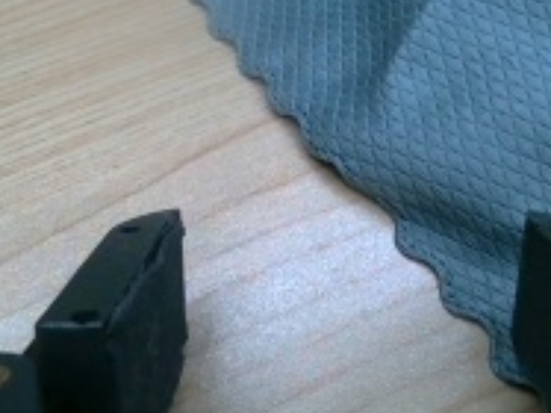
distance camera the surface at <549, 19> around 4.8in
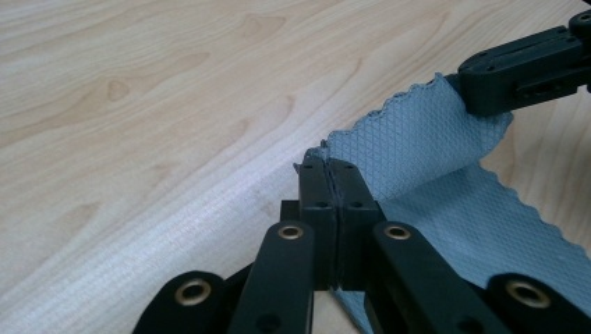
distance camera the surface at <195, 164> around 6.0in
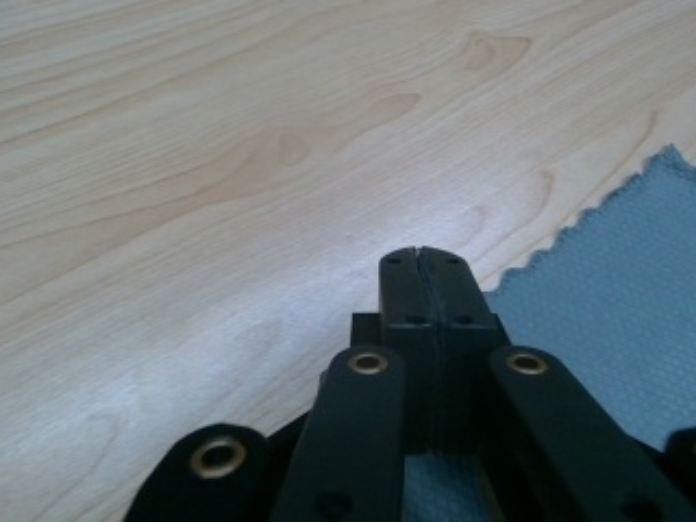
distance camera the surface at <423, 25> around 8.5in
